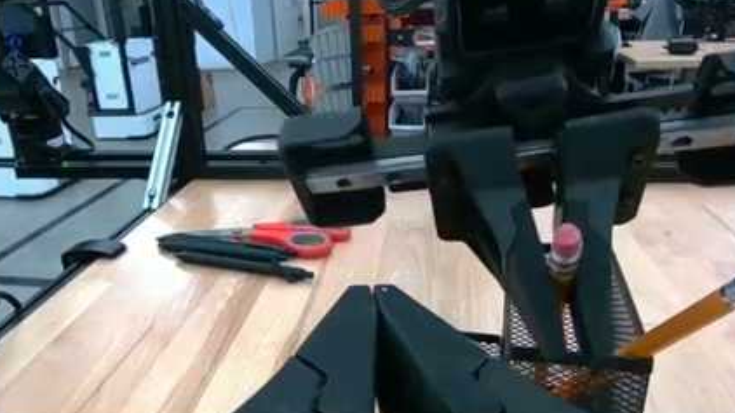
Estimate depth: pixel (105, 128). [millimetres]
~3618 mm.
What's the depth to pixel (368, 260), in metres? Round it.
~0.51 m.
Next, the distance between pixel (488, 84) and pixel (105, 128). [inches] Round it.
~153 in.
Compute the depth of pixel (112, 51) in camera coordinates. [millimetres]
~3471 mm.
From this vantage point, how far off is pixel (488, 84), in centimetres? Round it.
~21 cm.
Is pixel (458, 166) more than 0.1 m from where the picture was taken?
Yes.
